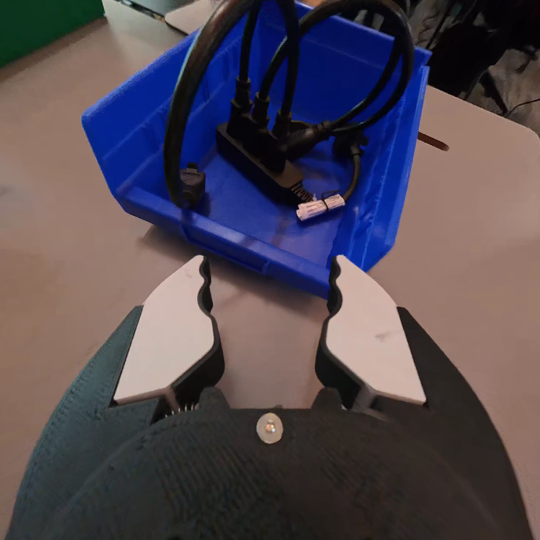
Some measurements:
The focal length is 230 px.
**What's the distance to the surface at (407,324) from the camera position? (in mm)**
81 millimetres

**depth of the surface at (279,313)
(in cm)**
21.5 centimetres

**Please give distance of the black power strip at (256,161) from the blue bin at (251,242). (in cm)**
12.4 centimetres

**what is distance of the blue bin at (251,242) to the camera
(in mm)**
181 millimetres

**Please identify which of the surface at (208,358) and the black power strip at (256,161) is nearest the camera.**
The surface at (208,358)

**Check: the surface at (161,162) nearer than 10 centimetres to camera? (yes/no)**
No

